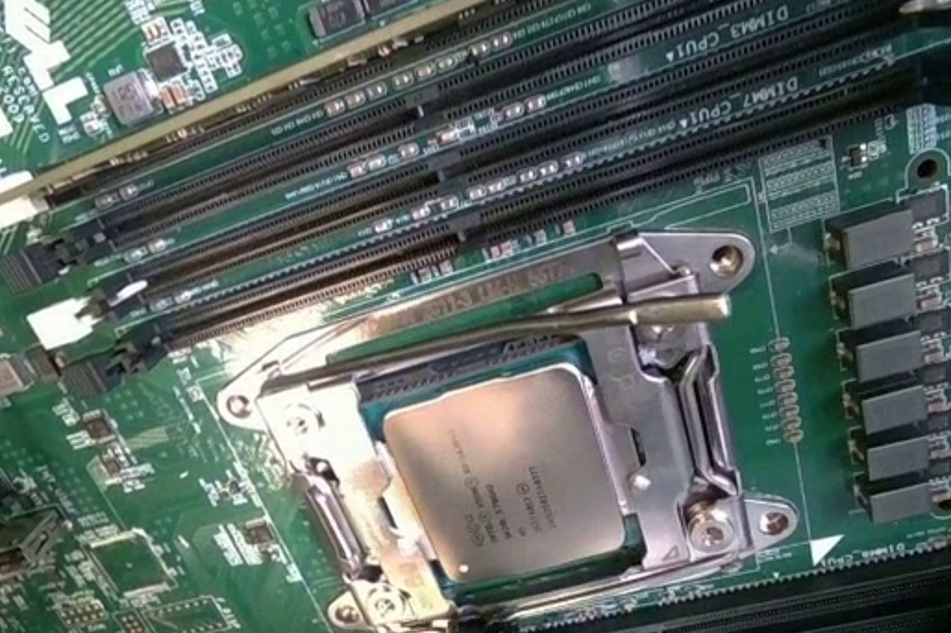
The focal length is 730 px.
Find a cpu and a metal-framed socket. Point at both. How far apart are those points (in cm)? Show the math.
Cpu: pixel (511, 471), depth ≈ 13.8 cm
Metal-framed socket: pixel (676, 409), depth ≈ 13.2 cm
Difference in the image plane ≈ 3.1 cm
Depth difference = 13.8 - 13.2 = 0.6 cm
Straight-line distance = sqrt(difference in the image plane^2 + depth difference^2) = sqrt(3.1^2 + 0.6^2) = 3.2 cm
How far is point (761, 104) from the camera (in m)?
0.111
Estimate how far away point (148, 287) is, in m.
0.133
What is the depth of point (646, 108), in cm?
11.3
